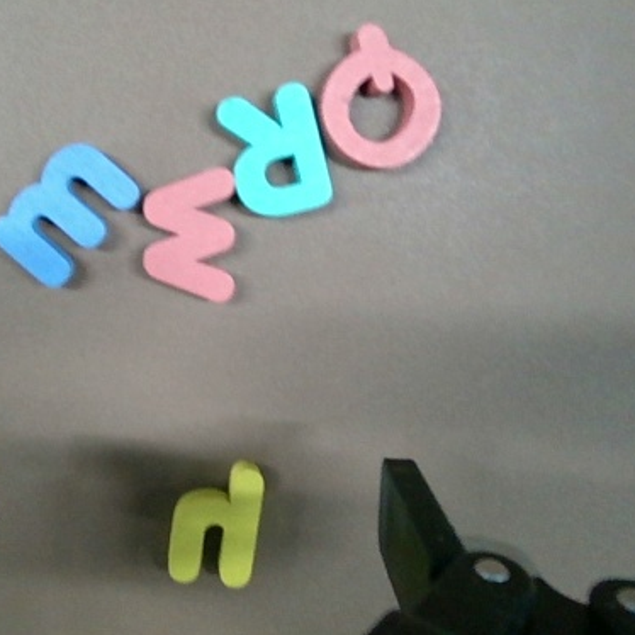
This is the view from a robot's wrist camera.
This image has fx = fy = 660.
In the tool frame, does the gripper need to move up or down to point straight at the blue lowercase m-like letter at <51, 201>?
up
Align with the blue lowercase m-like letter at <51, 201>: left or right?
left
